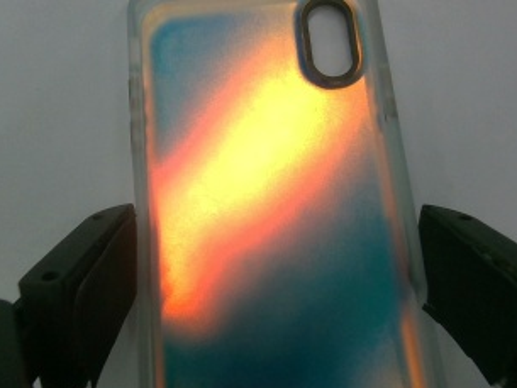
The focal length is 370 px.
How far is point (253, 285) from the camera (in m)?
0.086
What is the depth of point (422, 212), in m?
0.087
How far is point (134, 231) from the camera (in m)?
0.088
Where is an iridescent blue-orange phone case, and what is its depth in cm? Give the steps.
Pixel: (272, 229)
Edge pixels: (138, 208), (412, 199)
Size in the image = sqrt((412 - 138)**2 + (208 - 199)**2) = 274 px
Real size ~ 6.8 cm
Distance = focal length * real size / size in the image = 370 * 6.8 / 274 = 9.2 cm
